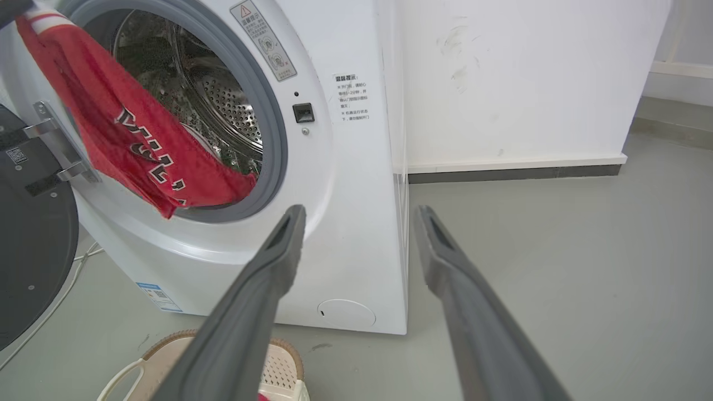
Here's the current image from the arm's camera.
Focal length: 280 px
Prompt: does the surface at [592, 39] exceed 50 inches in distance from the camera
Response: no

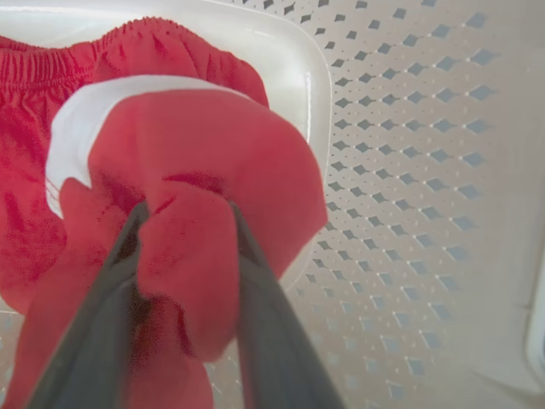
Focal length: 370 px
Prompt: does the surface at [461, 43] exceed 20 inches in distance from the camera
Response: no

